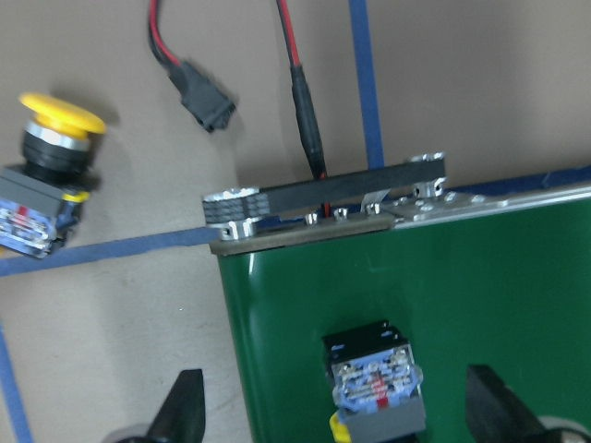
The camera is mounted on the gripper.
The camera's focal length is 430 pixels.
distance left right from fingers to the yellow-capped button located at (60,115), in m? No need to be exact. Tell me briefly.
Approximately 0.13 meters to the left.
What's the remaining forward stroke to the yellow-capped button located at (60,115), in m? No need to be exact. Tell me briefly.
Close to 0.06 meters.
Using the camera on the wrist, should the hand be nudged up or down to point right at the yellow-capped button located at (60,115)? Tell me briefly.
Shift up, then it points at the yellow-capped button located at (60,115).
